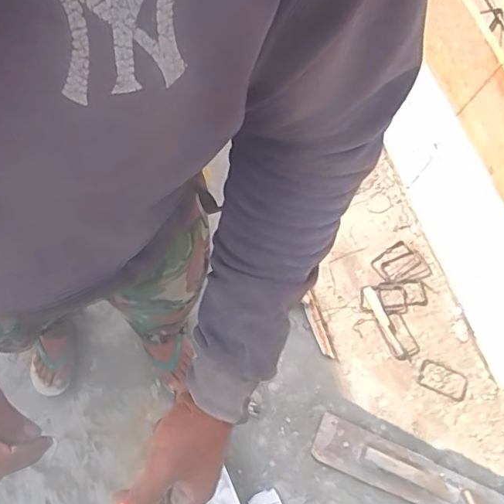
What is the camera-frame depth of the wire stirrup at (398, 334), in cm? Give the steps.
Edge pixels: (388, 319), (411, 359)
Actual size across the view ~ 12.9 cm
Size in the image = sqrt((411 - 388)**2 + (359 - 319)**2) = 46 px
Focal length ~ 500 px
Depth = focal length * actual size / size in the image = 500 * 12.9 / 46 = 140.2 cm
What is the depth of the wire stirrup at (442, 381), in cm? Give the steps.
Edge pixels: (418, 369), (467, 392)
Actual size across the view ~ 14.5 cm
Size in the image = sqrt((467 - 418)**2 + (392 - 369)**2) = 54 px
Depth = focal length * actual size / size in the image = 500 * 14.5 / 54 = 134.3 cm
